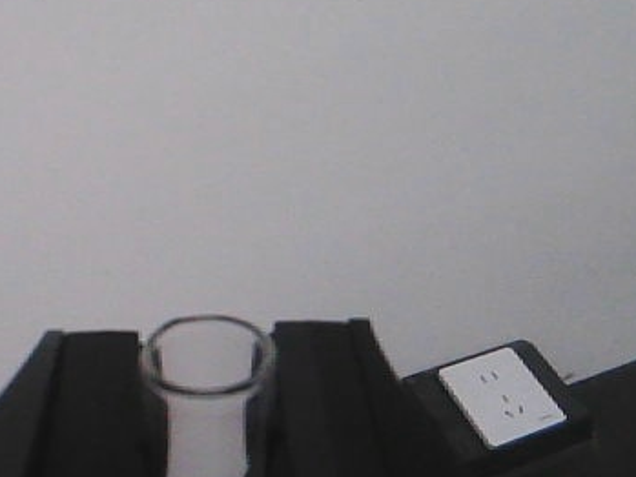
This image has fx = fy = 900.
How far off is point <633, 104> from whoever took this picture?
roughly 94 cm
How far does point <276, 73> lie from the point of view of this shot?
roughly 74 cm
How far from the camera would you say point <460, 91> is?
roughly 84 cm
